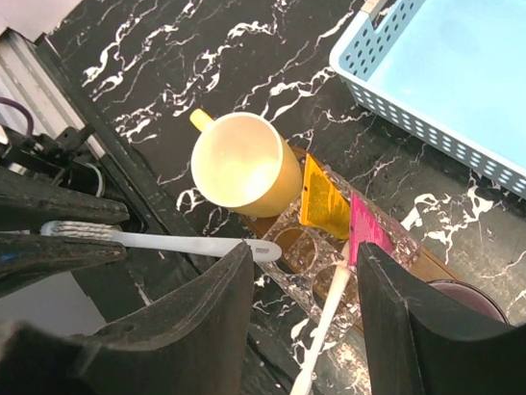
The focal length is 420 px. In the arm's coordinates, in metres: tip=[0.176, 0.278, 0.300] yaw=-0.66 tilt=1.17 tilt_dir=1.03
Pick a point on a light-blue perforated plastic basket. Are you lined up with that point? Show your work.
Light-blue perforated plastic basket: pixel (441, 139)
Going straight down, the gripper lands at: (382, 292)
Offset right in the image ≈ 0.067 m
Offset up in the image ≈ 0.136 m
Image right, in the arm's axes = (cos(yaw), sin(yaw)) = (cos(-0.66), sin(-0.66)) = (0.790, -0.613)
Image up, in the arm's axes = (-sin(yaw), cos(yaw)) = (0.613, 0.790)
Move = offset right × image right + offset up × image up = 0.067 × (0.790, -0.613) + 0.136 × (0.613, 0.790) = (0.136, 0.066) m
Goal = tip + move = (0.176, 0.278) + (0.136, 0.066) = (0.312, 0.344) m
Length of the move = √(0.136² + 0.066²) = 0.151 m
Lined up (within 0.02 m)? 0.151 ≥ 0.02, so no
